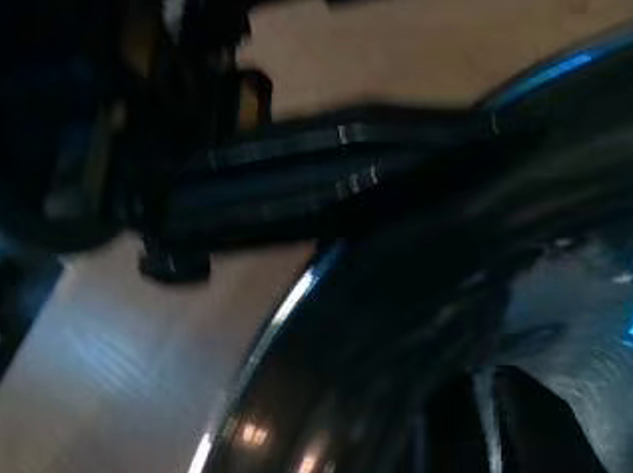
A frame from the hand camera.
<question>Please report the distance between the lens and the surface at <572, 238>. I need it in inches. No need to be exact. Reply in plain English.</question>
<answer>Measured from the camera, the surface at <572, 238> is 6 inches away.</answer>
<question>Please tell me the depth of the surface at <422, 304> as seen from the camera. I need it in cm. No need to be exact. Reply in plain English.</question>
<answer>The distance from the camera to the surface at <422, 304> is 15 centimetres.</answer>
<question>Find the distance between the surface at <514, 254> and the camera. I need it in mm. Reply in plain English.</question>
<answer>Looking through the camera, the surface at <514, 254> is about 144 millimetres away.</answer>
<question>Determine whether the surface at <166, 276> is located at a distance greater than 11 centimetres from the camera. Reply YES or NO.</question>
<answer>YES</answer>
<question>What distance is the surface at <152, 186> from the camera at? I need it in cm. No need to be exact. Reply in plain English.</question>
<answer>The surface at <152, 186> appears at a camera distance of 14 centimetres.</answer>
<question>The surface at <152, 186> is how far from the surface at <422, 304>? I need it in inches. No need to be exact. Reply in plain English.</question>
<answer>The distance separating the surface at <422, 304> and the surface at <152, 186> is roughly 2 inches.</answer>
